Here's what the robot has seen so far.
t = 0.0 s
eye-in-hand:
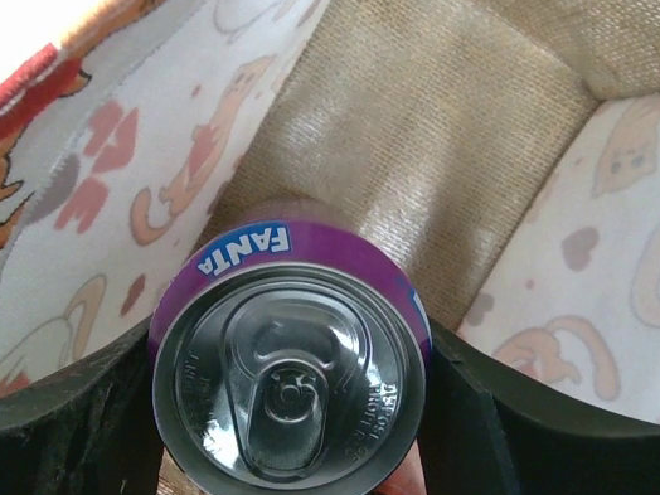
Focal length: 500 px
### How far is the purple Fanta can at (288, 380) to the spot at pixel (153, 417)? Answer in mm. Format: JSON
{"value_mm": 34}

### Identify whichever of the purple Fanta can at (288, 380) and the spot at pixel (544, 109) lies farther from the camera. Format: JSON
{"value": "spot at pixel (544, 109)"}

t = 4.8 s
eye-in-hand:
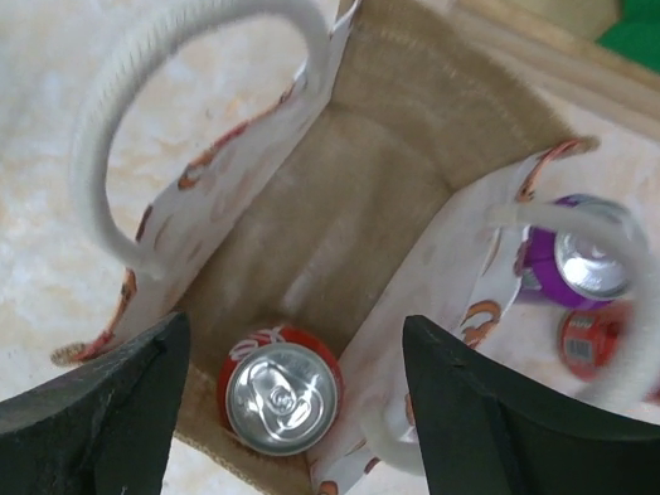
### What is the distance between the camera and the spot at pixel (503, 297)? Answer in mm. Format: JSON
{"value_mm": 207}

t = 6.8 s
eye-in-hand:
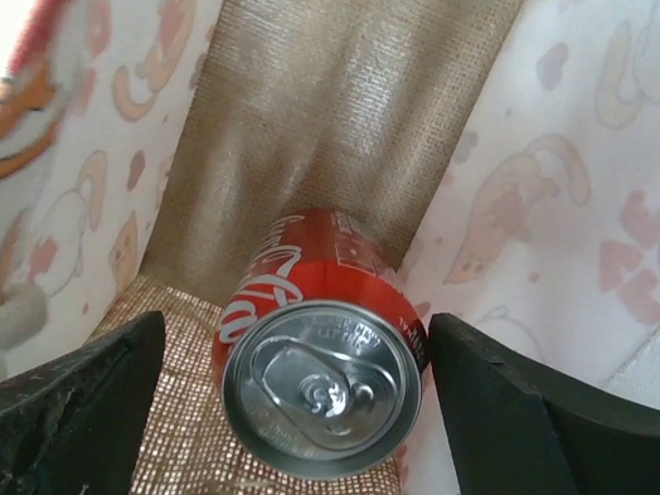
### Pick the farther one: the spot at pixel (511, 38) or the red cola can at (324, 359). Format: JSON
{"value": "spot at pixel (511, 38)"}

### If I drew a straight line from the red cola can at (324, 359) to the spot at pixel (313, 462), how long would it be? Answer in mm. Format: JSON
{"value_mm": 31}

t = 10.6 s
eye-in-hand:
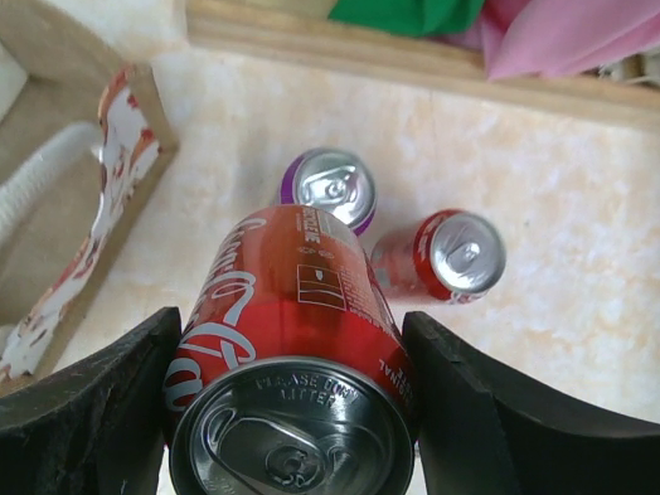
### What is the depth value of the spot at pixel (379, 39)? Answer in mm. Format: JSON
{"value_mm": 398}

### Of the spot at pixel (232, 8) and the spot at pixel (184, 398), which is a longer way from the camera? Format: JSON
{"value": "spot at pixel (232, 8)"}

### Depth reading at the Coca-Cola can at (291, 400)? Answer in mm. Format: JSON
{"value_mm": 100}

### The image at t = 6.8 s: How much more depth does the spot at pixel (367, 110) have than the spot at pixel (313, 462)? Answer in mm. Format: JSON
{"value_mm": 89}

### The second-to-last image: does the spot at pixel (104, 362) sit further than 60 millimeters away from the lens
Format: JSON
{"value": true}

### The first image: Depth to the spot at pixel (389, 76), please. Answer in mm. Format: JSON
{"value_mm": 202}

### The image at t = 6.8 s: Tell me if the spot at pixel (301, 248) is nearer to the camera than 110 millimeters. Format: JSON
{"value": false}

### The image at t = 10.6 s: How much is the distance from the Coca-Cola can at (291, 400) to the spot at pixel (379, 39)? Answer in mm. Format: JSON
{"value_mm": 361}

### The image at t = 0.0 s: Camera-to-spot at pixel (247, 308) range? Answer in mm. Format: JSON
{"value_mm": 99}

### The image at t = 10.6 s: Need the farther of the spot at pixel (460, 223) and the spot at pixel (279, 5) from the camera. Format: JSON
{"value": "spot at pixel (279, 5)"}

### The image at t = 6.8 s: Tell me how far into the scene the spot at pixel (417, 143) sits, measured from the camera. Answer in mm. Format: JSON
{"value_mm": 229}

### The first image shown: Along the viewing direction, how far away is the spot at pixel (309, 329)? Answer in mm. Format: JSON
{"value_mm": 100}

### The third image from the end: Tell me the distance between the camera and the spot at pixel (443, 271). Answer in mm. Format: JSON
{"value_mm": 272}

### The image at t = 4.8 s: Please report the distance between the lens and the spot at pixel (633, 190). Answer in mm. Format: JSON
{"value_mm": 399}

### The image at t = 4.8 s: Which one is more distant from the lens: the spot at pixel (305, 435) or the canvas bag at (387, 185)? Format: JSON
{"value": "canvas bag at (387, 185)"}

